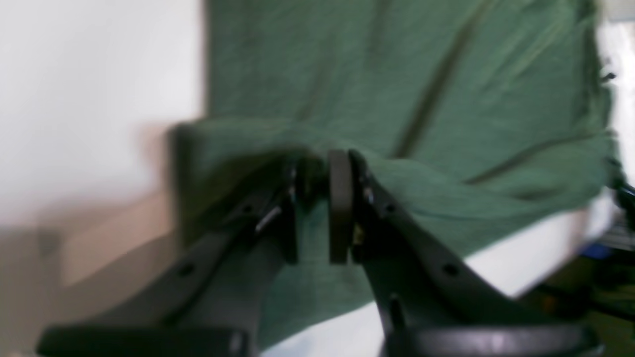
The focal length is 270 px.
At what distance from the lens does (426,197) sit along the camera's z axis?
18.0 cm

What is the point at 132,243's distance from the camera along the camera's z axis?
98 mm

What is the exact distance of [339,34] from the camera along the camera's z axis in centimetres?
13.6

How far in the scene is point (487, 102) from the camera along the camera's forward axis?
21.7 centimetres

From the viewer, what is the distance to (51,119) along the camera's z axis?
8.5cm

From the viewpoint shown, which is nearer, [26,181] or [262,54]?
[26,181]

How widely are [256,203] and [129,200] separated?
1.98 inches

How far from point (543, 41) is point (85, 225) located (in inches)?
14.80

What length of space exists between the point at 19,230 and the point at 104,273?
28 mm

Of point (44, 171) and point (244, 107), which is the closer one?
point (44, 171)

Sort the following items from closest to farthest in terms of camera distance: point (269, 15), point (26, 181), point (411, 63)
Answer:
1. point (26, 181)
2. point (269, 15)
3. point (411, 63)

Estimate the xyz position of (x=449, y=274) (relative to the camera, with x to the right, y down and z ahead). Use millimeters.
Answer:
(29, 21, 62)

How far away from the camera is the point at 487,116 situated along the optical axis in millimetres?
218

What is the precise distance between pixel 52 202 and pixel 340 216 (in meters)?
0.095

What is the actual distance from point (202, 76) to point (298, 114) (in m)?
0.044

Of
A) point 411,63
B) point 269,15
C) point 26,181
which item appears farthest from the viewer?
point 411,63

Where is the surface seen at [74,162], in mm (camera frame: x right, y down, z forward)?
(-82, -6, 89)

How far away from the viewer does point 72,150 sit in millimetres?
88

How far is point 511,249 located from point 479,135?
11.9 cm

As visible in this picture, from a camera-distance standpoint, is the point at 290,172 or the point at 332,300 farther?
the point at 332,300

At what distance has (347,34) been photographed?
0.455 ft

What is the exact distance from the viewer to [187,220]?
4.12 inches

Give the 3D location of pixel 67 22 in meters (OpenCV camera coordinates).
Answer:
(-0.082, -0.052, 0.085)
